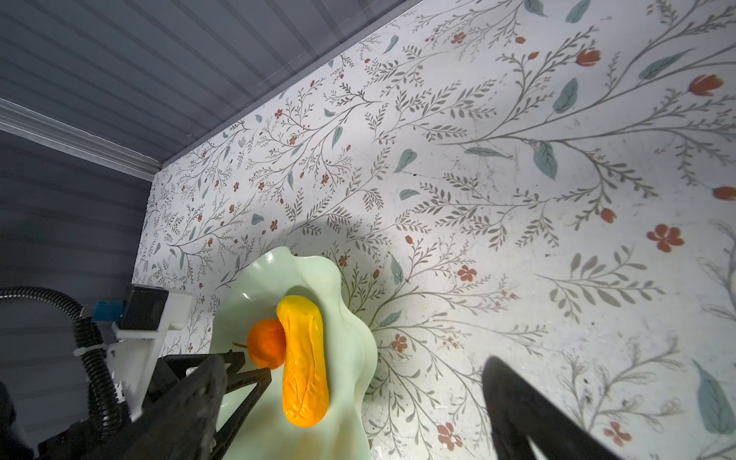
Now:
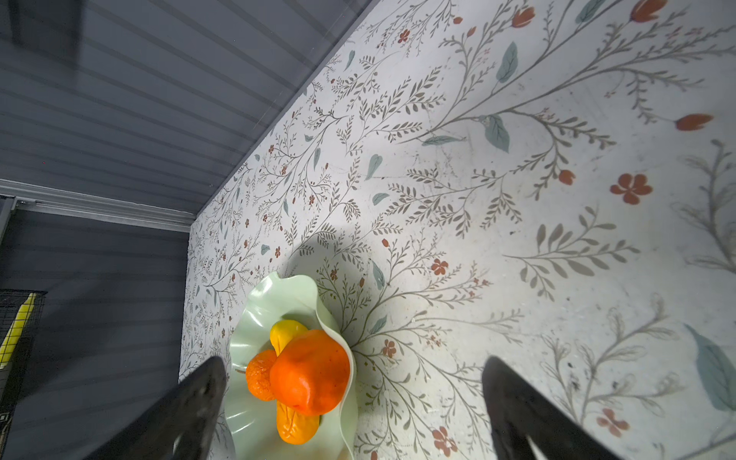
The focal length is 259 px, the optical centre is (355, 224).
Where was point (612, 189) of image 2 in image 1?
[648, 235]
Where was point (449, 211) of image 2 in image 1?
[485, 222]
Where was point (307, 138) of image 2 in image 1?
[327, 113]
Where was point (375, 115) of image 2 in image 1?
[414, 109]
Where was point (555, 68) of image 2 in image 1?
[612, 113]
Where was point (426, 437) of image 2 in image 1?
[430, 431]
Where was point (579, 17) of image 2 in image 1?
[642, 73]
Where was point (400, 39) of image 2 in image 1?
[454, 40]
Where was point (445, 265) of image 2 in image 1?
[473, 272]
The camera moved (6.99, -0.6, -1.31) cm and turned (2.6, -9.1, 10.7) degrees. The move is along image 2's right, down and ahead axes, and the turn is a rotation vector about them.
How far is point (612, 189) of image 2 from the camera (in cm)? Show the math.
In image 1: (648, 235)
Lens distortion: small
With the camera's turn undone = (648, 235) rotated by (-2.6, 9.1, -10.7) degrees = (760, 179)
Parallax in x = 760 − 612 = 148 px
Pixels from centre = 760 − 355 = 405 px
Depth = (focal length × move right − pixels from centre × move ahead) ÷ parallax = (259 × 6.99 − 405 × (-1.31)) ÷ 148 = (1810.41 − (-530.55)) ÷ 148 = 2340.96 ÷ 148 = 15.8 cm
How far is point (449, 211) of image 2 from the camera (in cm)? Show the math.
In image 1: (485, 222)
Lens distortion: small
With the camera's turn undone = (485, 222) rotated by (-2.6, 9.1, -10.7) degrees = (539, 204)
Parallax in x = 539 − 449 = 90 px
Pixels from centre = 539 − 355 = 184 px
Depth = (focal length × move right − pixels from centre × move ahead) ÷ parallax = (259 × 6.99 − 184 × (-1.31)) ÷ 90 = (1810.41 − (-241.04)) ÷ 90 = 2051.45 ÷ 90 = 22.8 cm
